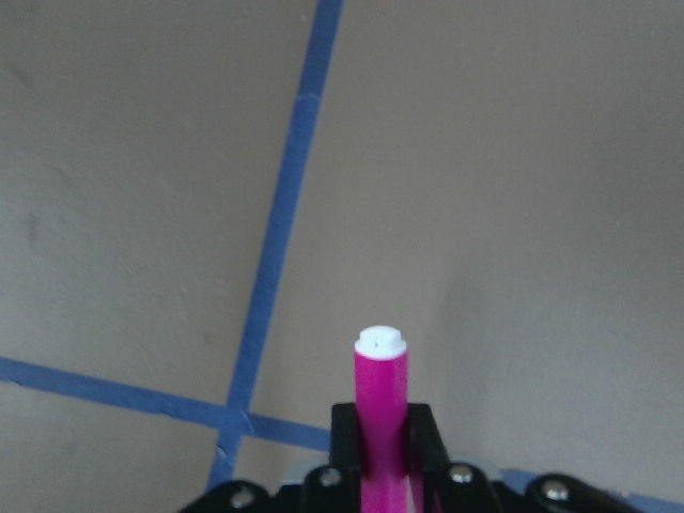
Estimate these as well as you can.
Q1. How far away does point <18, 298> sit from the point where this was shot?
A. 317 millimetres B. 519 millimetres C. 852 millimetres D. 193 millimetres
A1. D

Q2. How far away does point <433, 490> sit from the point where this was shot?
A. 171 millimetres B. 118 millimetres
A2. B

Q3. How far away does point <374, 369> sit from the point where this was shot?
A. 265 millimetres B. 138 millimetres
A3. B

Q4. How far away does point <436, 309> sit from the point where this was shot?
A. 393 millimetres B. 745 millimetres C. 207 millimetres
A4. C

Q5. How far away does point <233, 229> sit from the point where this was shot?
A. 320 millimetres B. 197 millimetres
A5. B

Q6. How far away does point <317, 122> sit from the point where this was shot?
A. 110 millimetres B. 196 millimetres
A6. B

